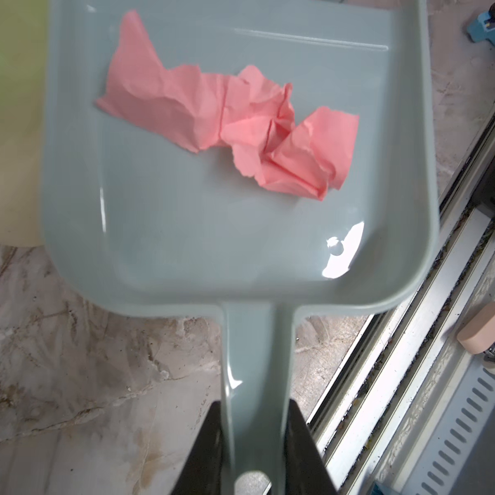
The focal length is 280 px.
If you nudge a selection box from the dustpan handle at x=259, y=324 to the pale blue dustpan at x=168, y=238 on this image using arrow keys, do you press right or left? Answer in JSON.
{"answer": "left"}
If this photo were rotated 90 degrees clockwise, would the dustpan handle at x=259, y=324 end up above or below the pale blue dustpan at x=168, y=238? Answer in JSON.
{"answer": "below"}
